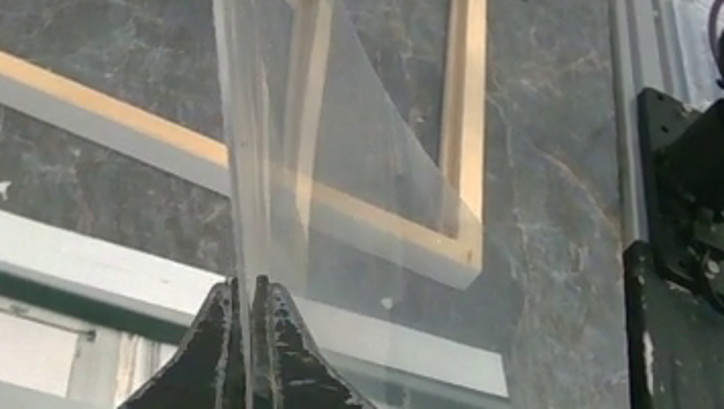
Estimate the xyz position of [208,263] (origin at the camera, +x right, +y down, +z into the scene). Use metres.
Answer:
(-0.078, 0.030, 0.437)

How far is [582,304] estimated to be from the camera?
541 mm

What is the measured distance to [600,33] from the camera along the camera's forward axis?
77.4 centimetres

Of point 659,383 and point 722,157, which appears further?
point 722,157

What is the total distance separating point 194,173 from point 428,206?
13.5 centimetres

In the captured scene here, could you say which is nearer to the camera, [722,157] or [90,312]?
[90,312]

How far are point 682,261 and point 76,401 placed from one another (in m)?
0.407

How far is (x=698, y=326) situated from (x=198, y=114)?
333 mm

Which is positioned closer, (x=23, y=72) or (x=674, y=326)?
(x=23, y=72)

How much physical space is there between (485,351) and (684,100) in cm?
37.5

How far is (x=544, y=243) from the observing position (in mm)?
562

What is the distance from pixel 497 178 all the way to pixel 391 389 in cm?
19.7

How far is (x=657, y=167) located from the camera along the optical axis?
649 millimetres

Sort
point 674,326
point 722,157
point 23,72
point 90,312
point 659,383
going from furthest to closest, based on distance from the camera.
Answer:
point 722,157, point 674,326, point 659,383, point 23,72, point 90,312

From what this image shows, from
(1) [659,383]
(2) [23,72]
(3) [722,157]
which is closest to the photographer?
(2) [23,72]

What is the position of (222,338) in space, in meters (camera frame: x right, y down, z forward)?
(-0.018, 0.017, 0.112)

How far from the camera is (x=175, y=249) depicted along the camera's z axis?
1.418 ft

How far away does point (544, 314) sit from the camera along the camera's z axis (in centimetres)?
52.0

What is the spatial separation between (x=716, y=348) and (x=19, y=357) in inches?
16.35

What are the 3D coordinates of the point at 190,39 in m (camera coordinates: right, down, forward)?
(-0.108, -0.102, 0.537)

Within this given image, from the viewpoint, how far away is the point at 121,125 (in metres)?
0.443

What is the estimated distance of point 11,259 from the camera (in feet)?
1.212

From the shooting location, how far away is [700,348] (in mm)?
556
